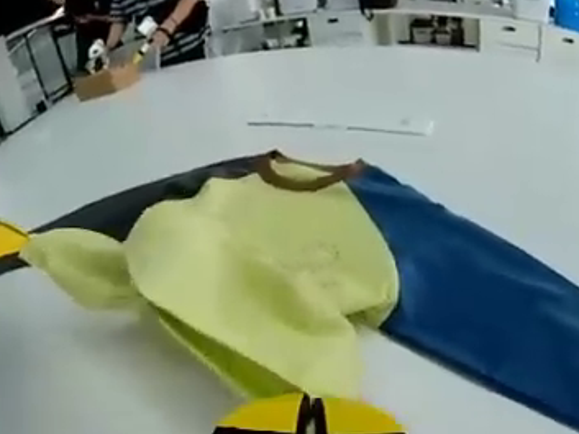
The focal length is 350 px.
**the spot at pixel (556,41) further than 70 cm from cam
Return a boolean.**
True

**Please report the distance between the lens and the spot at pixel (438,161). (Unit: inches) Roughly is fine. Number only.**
15

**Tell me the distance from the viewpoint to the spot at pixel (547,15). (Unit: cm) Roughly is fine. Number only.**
143

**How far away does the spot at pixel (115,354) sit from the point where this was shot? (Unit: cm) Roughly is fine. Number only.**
25

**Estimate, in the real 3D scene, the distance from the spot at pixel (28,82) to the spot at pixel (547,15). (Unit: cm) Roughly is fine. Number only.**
684

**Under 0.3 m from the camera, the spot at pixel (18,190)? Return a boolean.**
False

